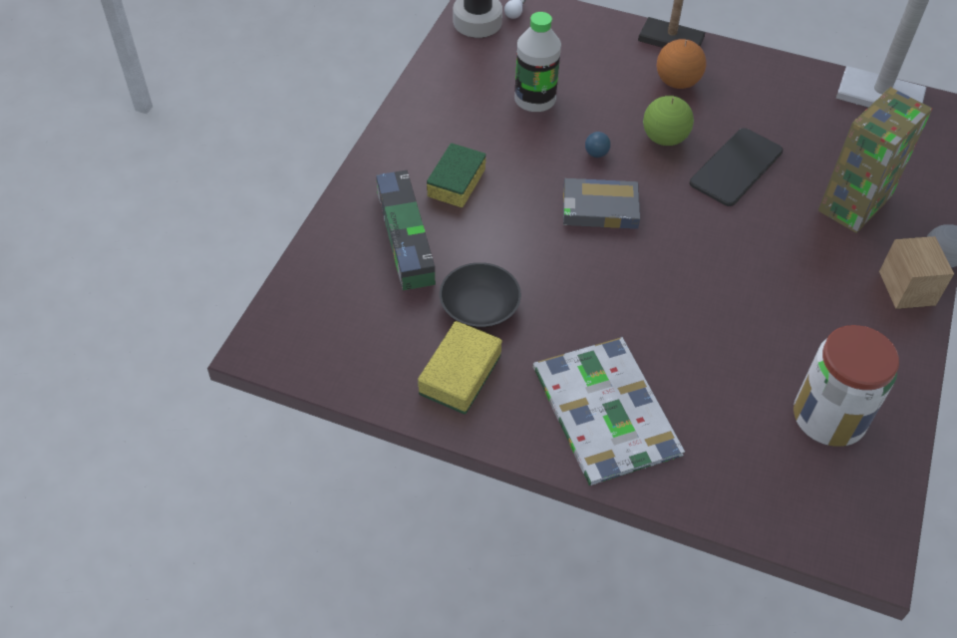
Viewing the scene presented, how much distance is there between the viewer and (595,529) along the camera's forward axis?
215.9 centimetres

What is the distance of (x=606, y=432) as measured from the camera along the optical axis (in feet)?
4.18

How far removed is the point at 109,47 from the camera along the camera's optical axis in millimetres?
3049

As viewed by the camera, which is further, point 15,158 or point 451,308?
point 15,158

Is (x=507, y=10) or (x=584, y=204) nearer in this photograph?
(x=584, y=204)

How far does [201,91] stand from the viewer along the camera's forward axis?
9.652ft

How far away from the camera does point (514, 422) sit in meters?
1.29

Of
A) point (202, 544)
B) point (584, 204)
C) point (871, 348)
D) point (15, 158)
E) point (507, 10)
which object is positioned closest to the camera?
point (871, 348)

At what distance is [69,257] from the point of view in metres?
2.57

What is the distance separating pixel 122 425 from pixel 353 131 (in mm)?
1017

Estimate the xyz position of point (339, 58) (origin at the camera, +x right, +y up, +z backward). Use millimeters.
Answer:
(-395, 740, -3036)

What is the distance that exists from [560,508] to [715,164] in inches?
35.33

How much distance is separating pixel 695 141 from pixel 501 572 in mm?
956

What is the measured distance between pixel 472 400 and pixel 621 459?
193 mm

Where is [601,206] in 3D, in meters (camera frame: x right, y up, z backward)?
(0.171, 0.155, -1.481)

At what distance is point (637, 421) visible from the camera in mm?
1285

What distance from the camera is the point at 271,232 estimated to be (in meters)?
2.63
